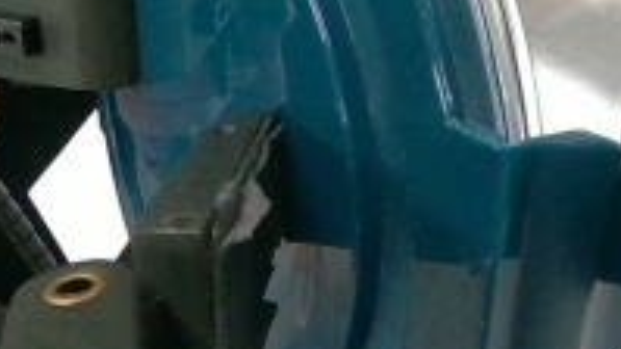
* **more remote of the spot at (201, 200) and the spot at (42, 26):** The spot at (42, 26).
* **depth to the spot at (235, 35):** 10.8 cm.
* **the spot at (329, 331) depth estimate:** 10.1 cm.
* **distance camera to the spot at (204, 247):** 6.6 cm.
